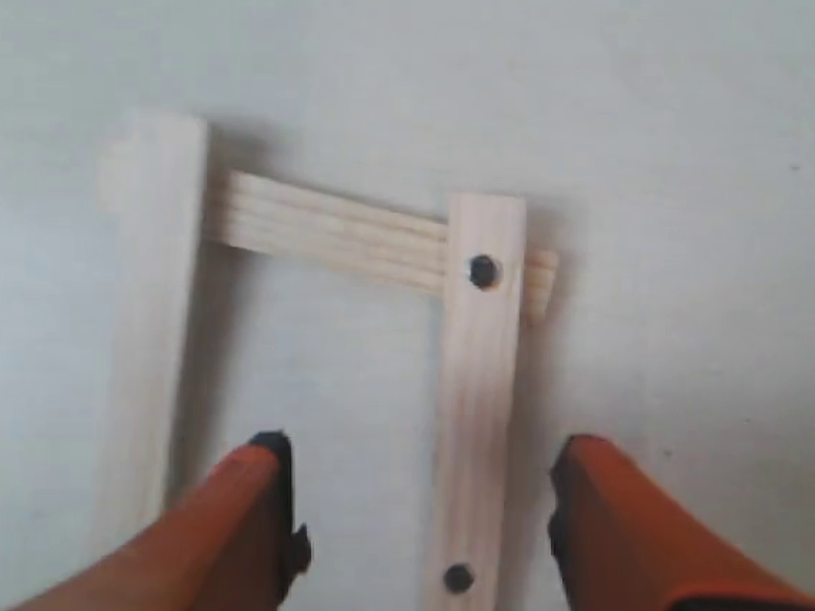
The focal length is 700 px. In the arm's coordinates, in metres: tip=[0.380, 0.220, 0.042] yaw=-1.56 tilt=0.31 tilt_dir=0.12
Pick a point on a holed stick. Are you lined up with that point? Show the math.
Holed stick: pixel (478, 414)
Where the gripper would land: (434, 420)
Gap right in the image ≈ 0.011 m
Gap up in the image ≈ 0.002 m
Image right, in the arm's axes = (cos(yaw), sin(yaw)) = (cos(-1.56), sin(-1.56)) = (0.011, -1.000)
Image up, in the arm's axes = (-sin(yaw), cos(yaw)) = (1.000, 0.011)
Move = gap right * image right + gap up * image up = 0.011 * (0.011, -1.000) + 0.002 * (1.000, 0.011) = (0.002, -0.011) m
New position = tip + move = (0.380, 0.220) + (0.002, -0.011) = (0.382, 0.209) m
Length of the move = sqrt(0.002^2 + (-0.011)^2) = 0.011 m
Lined up (within 0.02 m)? 0.011 < 0.02, so yes
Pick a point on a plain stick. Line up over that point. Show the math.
Plain stick: pixel (152, 313)
Where the gripper would land: (434, 420)
Gap right in the image ≈ -0.068 m
Gap up in the image ≈ 0.024 m
Image right, in the arm's axes = (cos(yaw), sin(yaw)) = (cos(-1.56), sin(-1.56)) = (0.011, -1.000)
Image up, in the arm's axes = (-sin(yaw), cos(yaw)) = (1.000, 0.011)
Move = gap right * image right + gap up * image up = -0.068 * (0.011, -1.000) + 0.024 * (1.000, 0.011) = (0.023, 0.068) m
New position = tip + move = (0.380, 0.220) + (0.023, 0.068) = (0.403, 0.288) m
Length of the move = sqrt(0.023^2 + 0.068^2) = 0.072 m
Lined up before moving (within 0.02 m)? 0.072 >= 0.02, so no
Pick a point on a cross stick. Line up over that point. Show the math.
Cross stick: pixel (337, 231)
Where the gripper would land: (434, 420)
Gap right in the image ≈ -0.025 m
Gap up in the image ≈ 0.044 m
Image right, in the arm's axes = (cos(yaw), sin(yaw)) = (cos(-1.56), sin(-1.56)) = (0.011, -1.000)
Image up, in the arm's axes = (-sin(yaw), cos(yaw)) = (1.000, 0.011)
Move = gap right * image right + gap up * image up = -0.025 * (0.011, -1.000) + 0.044 * (1.000, 0.011) = (0.044, 0.025) m
New position = tip + move = (0.380, 0.220) + (0.044, 0.025) = (0.424, 0.245) m
Length of the move = sqrt(0.044^2 + 0.025^2) = 0.051 m
Lined up before moving (within 0.02 m)? 0.051 >= 0.02, so no
